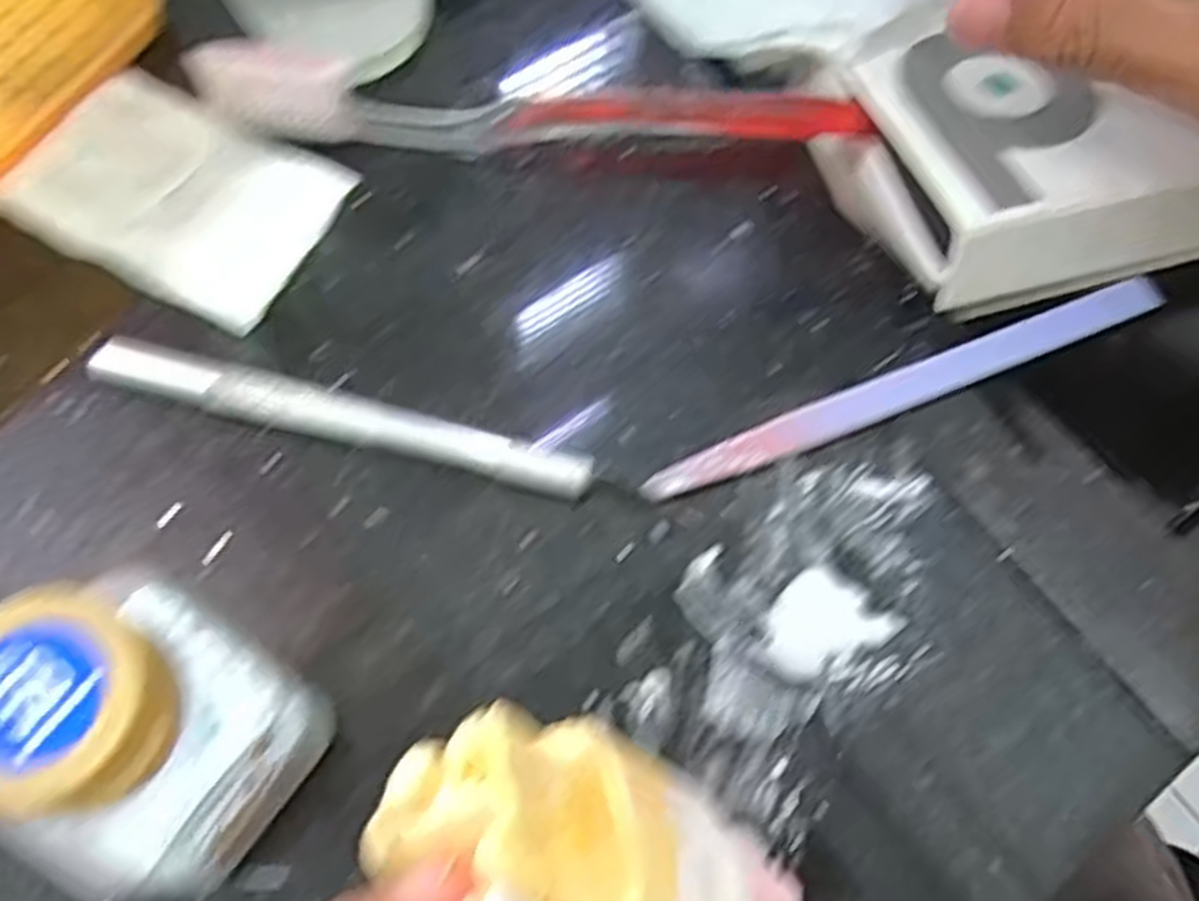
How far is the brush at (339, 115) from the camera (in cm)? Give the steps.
Edges: (184, 62), (876, 132)
True size parallel to the image plane: about 17.9 cm
Apparent size = sqrt((876 - 184)^2 + (132 - 62)^2) = 696 px
Focal length: about 980 px
Depth = focal length * true size / apparent size = 980 * 17.9 / 696 = 25.2 cm
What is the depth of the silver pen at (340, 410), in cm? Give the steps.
Edges: (90, 355), (594, 481)
True size parallel to the image plane: about 11.9 cm
Apparent size = sqrt((594 - 90)^2 + (481 - 355)^2) = 520 px
Depth = focal length * true size / apparent size = 980 * 11.9 / 520 = 22.4 cm
